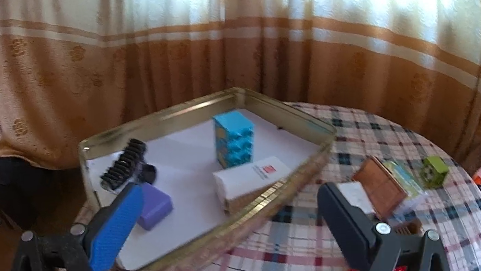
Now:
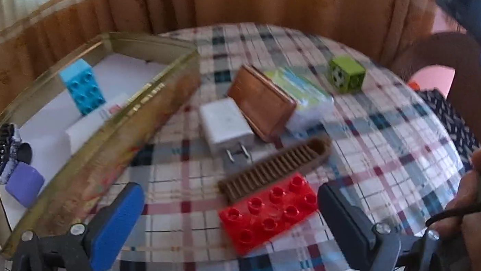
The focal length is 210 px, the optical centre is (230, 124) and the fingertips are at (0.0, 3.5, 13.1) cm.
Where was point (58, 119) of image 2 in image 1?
[188, 154]
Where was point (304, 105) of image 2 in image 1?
[409, 196]
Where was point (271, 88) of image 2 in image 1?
[392, 179]
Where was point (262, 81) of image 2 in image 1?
[385, 172]
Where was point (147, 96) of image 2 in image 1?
[305, 168]
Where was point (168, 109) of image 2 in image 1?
[307, 180]
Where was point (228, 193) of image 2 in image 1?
[355, 254]
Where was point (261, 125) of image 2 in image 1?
[378, 207]
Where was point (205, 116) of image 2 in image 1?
[343, 194]
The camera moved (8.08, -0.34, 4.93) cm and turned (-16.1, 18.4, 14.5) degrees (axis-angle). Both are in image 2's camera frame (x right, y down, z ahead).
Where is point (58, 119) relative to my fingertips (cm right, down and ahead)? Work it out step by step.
In image 1: (188, 154)
Lens distortion: too large to triangulate
Estimated depth ≈ 20.3 cm
Right of the camera ≈ -21.9 cm
Down from the camera ≈ -0.7 cm
Offset = (right, down, depth) - fingertips = (-21.9, -0.7, 20.3) - (0.0, 3.5, 13.1) = (-21.9, -4.2, 7.2) cm
Between the fingers? no
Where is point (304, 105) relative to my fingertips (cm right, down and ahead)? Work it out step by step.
In image 1: (409, 196)
Lens distortion: too large to triangulate
Estimated depth ≈ 17.9 cm
Right of the camera ≈ 6.6 cm
Down from the camera ≈ -1.7 cm
Offset = (right, down, depth) - fingertips = (6.6, -1.7, 17.9) - (0.0, 3.5, 13.1) = (6.6, -5.2, 4.8) cm
Between the fingers? no
